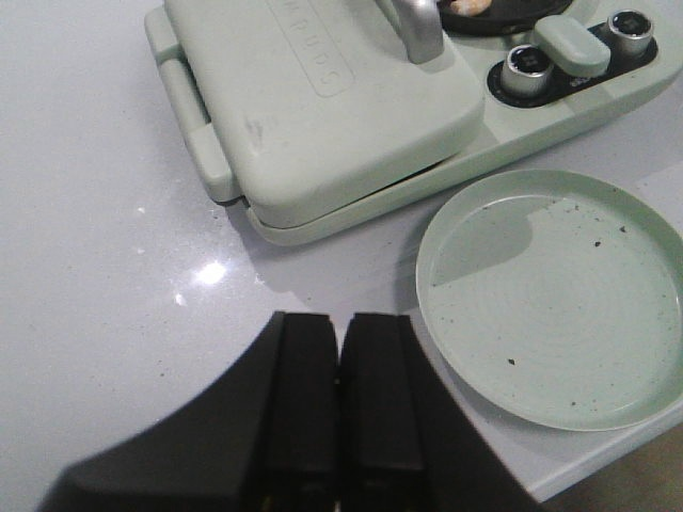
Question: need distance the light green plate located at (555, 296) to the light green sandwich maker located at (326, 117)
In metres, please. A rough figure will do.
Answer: about 0.20 metres

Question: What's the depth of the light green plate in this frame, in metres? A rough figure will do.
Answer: about 0.36 metres

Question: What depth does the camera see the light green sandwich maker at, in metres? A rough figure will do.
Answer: about 0.33 metres

